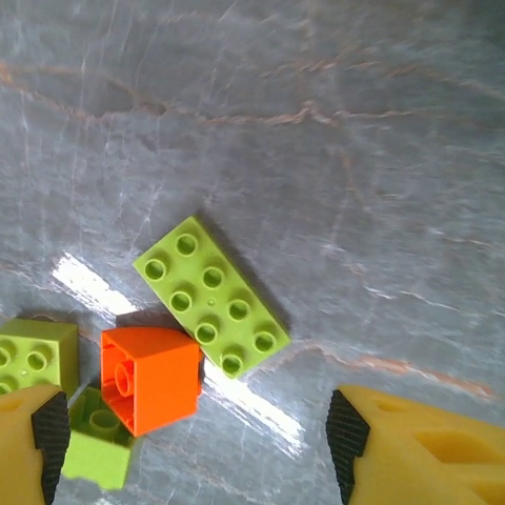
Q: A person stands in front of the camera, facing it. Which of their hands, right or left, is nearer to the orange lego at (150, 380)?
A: right
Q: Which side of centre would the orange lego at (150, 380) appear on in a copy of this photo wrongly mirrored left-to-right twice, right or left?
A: left
